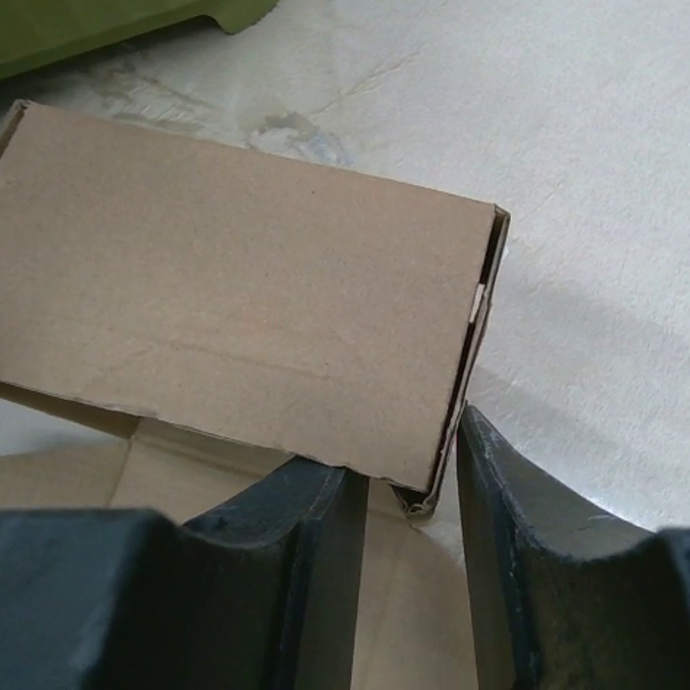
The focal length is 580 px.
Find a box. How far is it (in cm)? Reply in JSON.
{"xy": [235, 295], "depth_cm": 11.0}
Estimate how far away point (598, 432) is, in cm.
19.9
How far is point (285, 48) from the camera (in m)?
0.254
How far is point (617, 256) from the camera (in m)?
0.217
